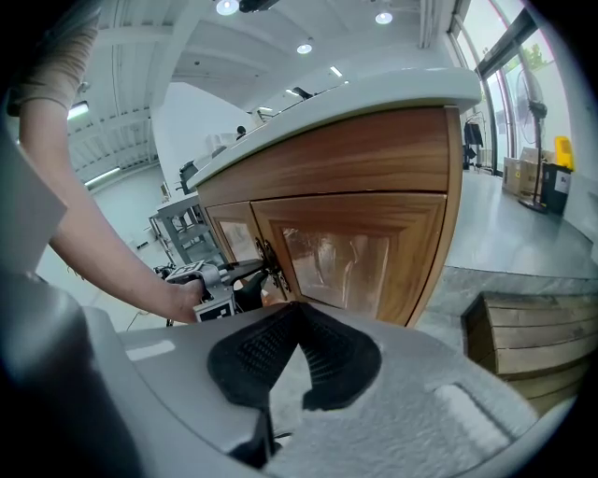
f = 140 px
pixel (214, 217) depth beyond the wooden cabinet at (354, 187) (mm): 249
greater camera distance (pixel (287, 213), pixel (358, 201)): pixel (287, 213)
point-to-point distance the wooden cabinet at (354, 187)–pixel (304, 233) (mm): 106
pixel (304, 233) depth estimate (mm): 220
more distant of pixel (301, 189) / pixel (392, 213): pixel (301, 189)
